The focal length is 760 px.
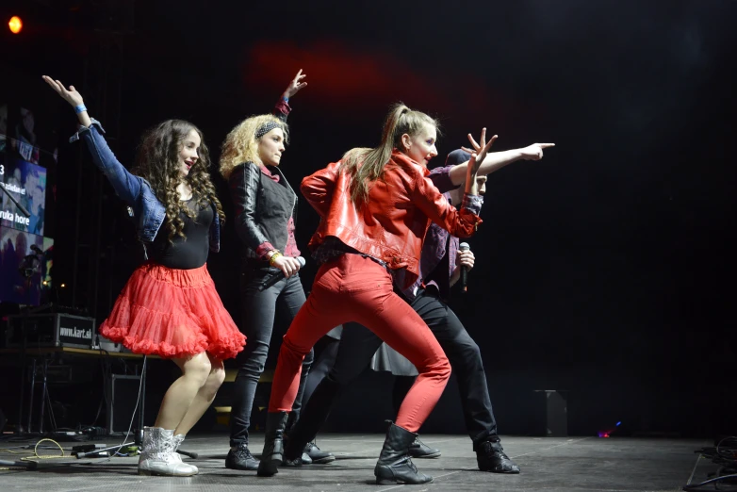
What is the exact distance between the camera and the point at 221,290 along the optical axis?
28.6 feet

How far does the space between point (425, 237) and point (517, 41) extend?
14.3 ft

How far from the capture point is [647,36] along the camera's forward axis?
6410 millimetres

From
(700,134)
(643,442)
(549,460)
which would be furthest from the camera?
(700,134)

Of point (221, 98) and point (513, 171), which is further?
point (221, 98)

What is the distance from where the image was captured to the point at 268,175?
3346 mm

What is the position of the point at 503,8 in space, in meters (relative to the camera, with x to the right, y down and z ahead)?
(1.23, -2.15, 6.86)

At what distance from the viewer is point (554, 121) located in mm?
6852

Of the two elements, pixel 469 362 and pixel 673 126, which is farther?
pixel 673 126

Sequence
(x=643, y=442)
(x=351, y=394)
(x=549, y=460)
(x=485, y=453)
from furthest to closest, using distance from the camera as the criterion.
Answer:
1. (x=351, y=394)
2. (x=643, y=442)
3. (x=549, y=460)
4. (x=485, y=453)

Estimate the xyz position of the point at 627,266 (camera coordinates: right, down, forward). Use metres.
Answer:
(2.27, 0.18, 6.62)

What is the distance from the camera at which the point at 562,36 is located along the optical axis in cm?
671

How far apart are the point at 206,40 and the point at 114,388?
3.88 m

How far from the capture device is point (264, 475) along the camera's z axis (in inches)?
106

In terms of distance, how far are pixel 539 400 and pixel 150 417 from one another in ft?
13.0

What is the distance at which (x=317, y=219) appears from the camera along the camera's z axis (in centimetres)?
823

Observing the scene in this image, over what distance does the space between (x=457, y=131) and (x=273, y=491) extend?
5.48m

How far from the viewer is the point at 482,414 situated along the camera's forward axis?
2.99 meters

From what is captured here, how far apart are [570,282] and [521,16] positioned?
244 cm

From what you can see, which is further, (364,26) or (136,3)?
(136,3)

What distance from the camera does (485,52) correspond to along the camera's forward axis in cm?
693

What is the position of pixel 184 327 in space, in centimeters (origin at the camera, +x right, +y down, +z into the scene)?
(-68, 30, 280)

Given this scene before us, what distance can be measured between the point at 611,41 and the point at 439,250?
4.33 m
